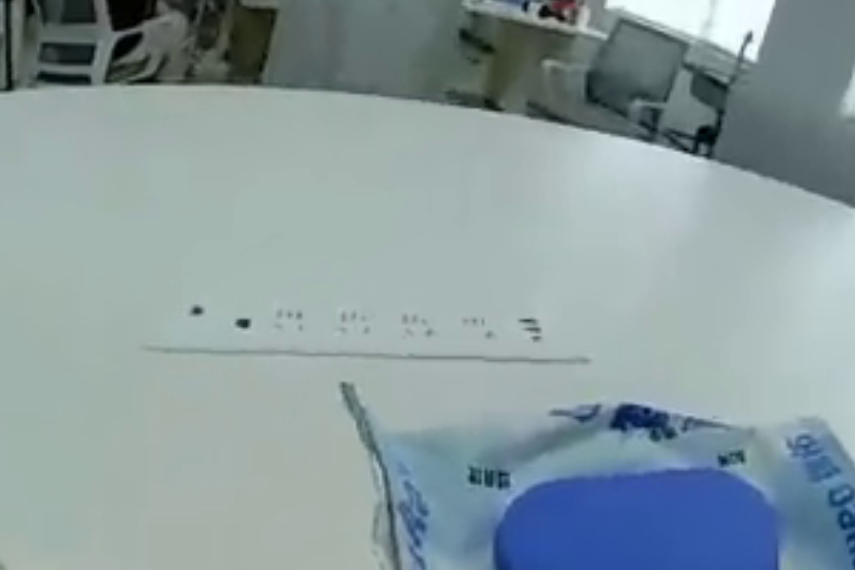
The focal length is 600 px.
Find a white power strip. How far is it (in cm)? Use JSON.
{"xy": [206, 329], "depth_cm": 35.8}
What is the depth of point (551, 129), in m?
0.869
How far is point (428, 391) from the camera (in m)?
0.349
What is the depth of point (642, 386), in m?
0.393
